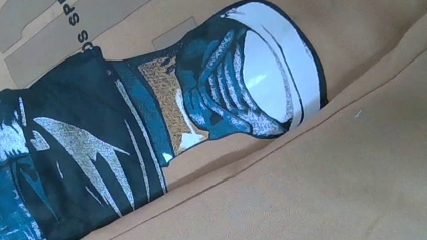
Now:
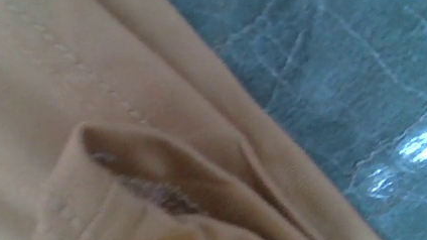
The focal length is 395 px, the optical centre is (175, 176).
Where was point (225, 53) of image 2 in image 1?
out of view
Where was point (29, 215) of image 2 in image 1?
[391, 8]
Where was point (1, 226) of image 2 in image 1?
[357, 14]
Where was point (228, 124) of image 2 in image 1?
out of view
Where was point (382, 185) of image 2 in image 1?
out of view
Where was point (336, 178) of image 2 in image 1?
out of view
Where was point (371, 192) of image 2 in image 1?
out of view
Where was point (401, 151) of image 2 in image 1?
out of view
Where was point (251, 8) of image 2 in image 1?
out of view
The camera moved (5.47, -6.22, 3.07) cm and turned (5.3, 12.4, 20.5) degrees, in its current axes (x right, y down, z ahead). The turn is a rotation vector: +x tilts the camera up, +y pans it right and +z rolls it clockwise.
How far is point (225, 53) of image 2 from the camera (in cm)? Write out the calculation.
Same point in image 1: out of view, so can't triangulate
Depth by eye: about 7.7 cm
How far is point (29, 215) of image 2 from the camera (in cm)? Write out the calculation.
Same point in image 1: (391, 8)
Lens distortion: small
With the camera's turn undone = (391, 8) rotated by (-5.3, -12.4, -20.5) degrees = (230, 16)
Disparity in x = 230 - 29 = 201 px
Pixels from centre = 230 - 175 = 55 px
Depth = (focal length * move right - pixels from centre * move ahead) / disparity = (395 * 5.47 - 55 * 3.07) / 201 = (2160.65 - 168.85) / 201 = 1991.8 / 201 = 9.9 cm
